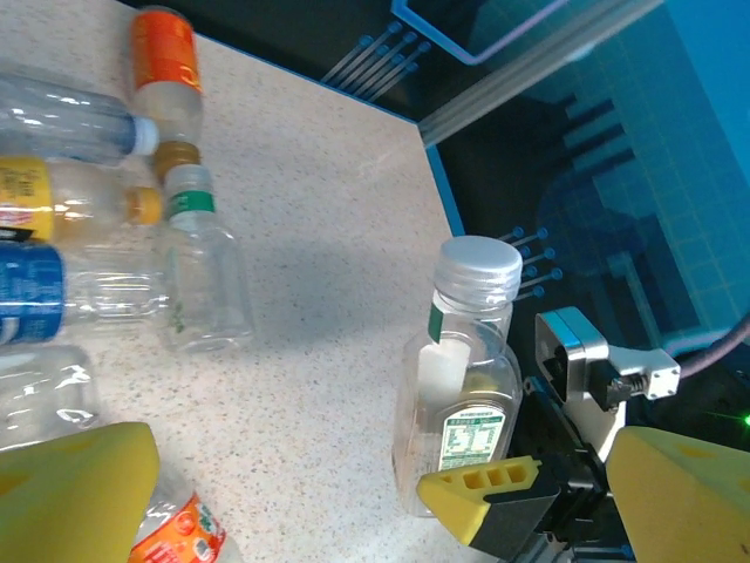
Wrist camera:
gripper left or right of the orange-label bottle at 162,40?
Right.
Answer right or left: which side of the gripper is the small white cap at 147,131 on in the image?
Left.
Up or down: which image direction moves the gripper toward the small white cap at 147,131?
Up.
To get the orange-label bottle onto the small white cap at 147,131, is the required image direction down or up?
Down.
